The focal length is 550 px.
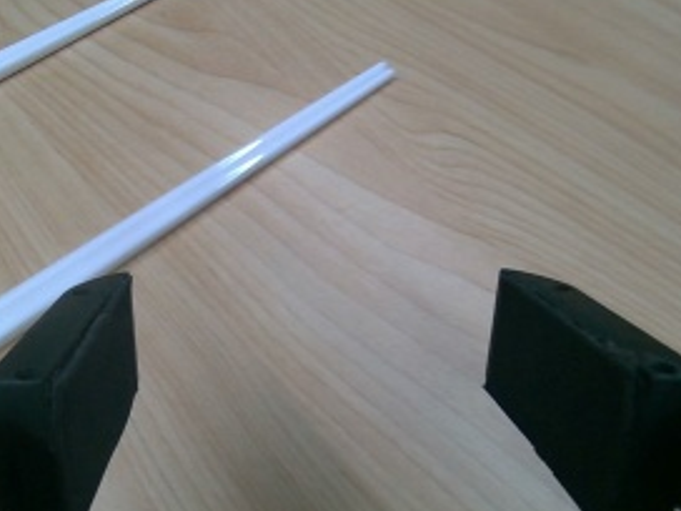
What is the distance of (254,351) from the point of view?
15.4 cm

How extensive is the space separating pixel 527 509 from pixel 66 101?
201 millimetres

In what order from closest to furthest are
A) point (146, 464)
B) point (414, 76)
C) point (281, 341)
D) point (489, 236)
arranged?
point (146, 464), point (281, 341), point (489, 236), point (414, 76)

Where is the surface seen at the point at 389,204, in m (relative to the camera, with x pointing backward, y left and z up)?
(-0.186, -0.016, 0.017)

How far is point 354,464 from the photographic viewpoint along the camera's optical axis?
0.142 m

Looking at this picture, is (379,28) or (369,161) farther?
(379,28)

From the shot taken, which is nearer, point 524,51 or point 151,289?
point 151,289

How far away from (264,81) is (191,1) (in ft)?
0.193

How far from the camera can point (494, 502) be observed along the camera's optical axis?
5.59 inches

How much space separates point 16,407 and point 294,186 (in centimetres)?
13.4

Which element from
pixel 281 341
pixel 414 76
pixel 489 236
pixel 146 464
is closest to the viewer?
pixel 146 464

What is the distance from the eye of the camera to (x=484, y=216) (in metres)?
0.187

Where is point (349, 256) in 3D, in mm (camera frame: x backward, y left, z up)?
(-174, -2, 0)

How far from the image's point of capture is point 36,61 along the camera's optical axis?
0.203 meters

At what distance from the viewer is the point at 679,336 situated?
172mm

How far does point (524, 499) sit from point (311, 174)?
0.116 metres

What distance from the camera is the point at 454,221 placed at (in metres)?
0.185

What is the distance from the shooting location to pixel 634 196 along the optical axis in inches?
7.80

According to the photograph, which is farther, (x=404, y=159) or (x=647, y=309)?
(x=404, y=159)

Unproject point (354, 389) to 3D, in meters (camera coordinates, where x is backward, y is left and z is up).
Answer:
(-0.152, -0.003, -0.037)

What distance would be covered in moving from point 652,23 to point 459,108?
10.1cm

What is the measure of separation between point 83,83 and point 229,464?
0.502 feet

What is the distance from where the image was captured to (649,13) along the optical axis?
0.251m
